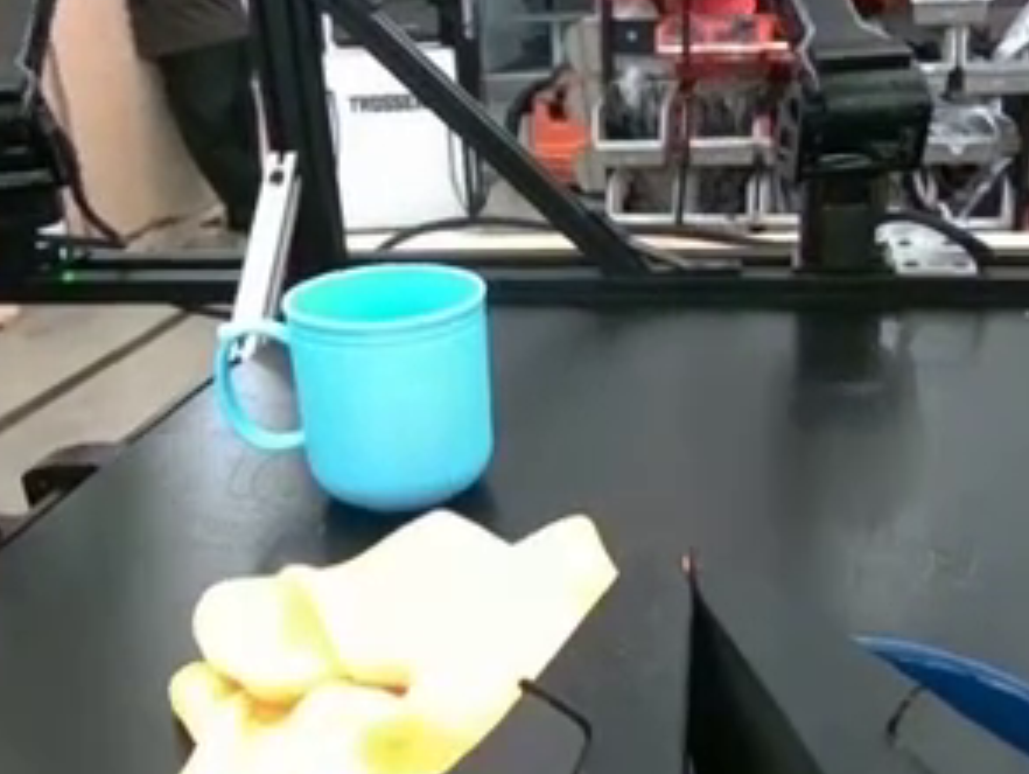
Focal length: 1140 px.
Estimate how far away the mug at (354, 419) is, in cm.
52.1
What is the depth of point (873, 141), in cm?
70.5
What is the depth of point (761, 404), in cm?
60.5
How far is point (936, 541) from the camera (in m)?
0.46
